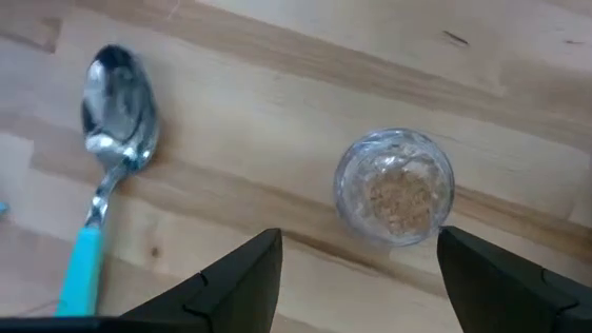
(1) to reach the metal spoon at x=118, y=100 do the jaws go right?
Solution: no
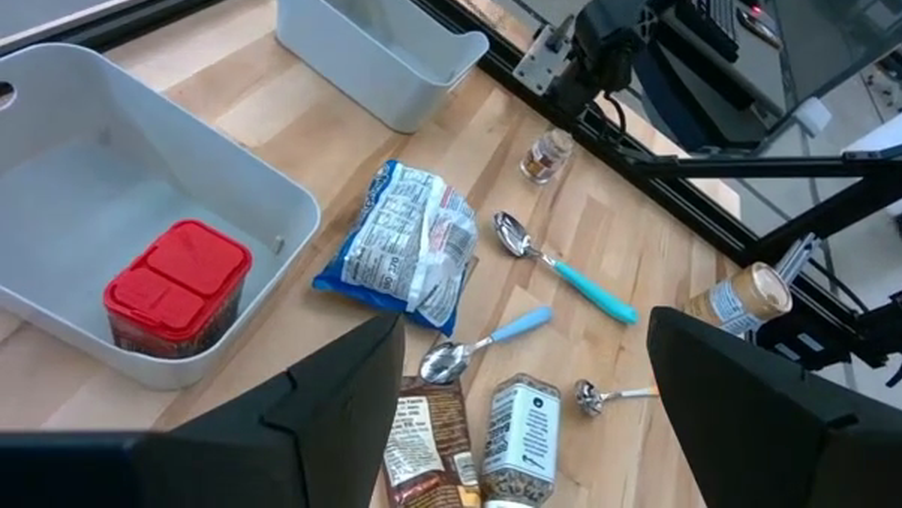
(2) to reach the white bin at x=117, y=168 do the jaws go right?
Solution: no
